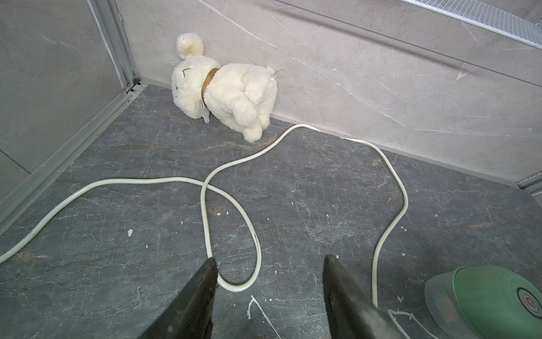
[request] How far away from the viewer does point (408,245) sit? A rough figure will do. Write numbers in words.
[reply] thirty-seven centimetres
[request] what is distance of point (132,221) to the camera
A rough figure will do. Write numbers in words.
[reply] twenty-nine centimetres
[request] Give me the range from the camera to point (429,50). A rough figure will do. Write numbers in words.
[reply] thirty-eight centimetres
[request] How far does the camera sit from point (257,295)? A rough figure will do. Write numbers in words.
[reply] twenty-seven centimetres
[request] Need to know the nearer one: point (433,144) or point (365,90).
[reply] point (365,90)
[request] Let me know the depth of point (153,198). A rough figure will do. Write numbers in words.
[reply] thirty-two centimetres
